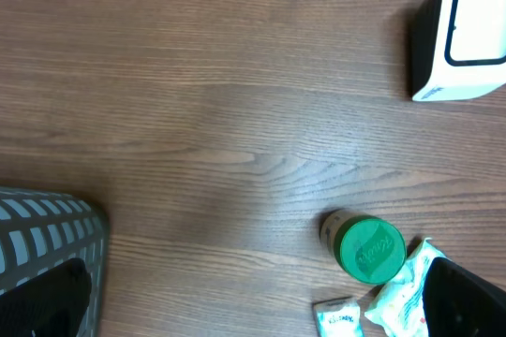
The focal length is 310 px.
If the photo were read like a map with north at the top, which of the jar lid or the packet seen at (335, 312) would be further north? The jar lid.
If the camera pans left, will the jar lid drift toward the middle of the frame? No.
